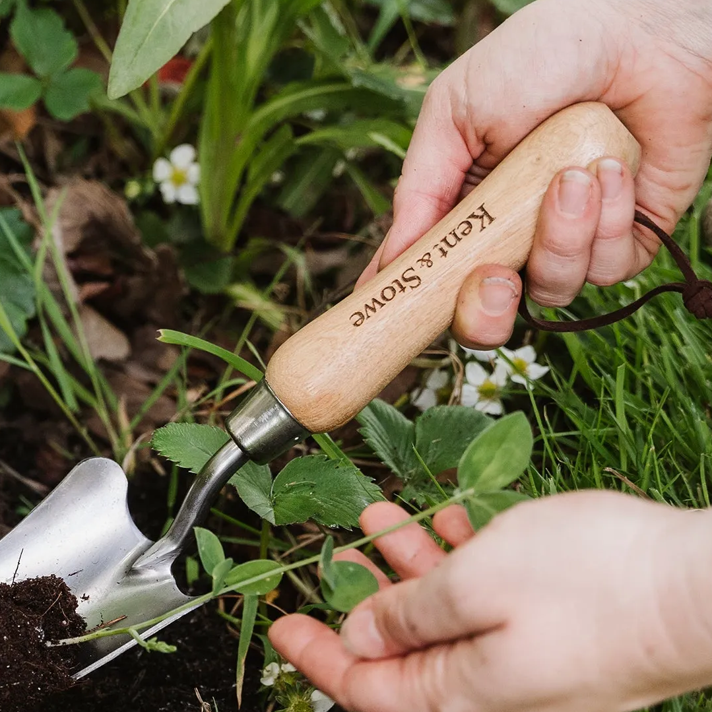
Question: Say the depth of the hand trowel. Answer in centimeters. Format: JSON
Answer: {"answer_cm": 57.0}

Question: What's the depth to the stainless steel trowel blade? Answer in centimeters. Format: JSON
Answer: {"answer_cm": 62.1}

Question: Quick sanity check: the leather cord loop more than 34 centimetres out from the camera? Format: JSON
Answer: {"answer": true}

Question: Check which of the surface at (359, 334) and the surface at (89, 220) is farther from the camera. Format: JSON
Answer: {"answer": "surface at (89, 220)"}

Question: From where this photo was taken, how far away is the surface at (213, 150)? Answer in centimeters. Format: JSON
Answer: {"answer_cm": 70.5}

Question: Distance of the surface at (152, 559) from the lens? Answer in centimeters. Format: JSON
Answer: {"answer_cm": 61.8}

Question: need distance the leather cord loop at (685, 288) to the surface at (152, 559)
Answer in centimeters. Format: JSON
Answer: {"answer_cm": 19.6}

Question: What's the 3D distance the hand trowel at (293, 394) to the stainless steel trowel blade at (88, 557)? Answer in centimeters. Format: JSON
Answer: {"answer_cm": 10.0}

